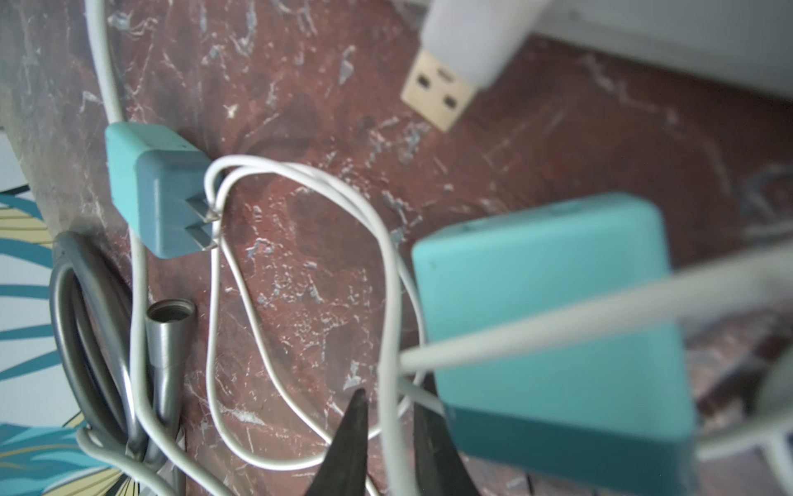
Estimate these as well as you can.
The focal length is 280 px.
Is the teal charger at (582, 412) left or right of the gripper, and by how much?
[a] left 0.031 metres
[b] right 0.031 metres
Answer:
b
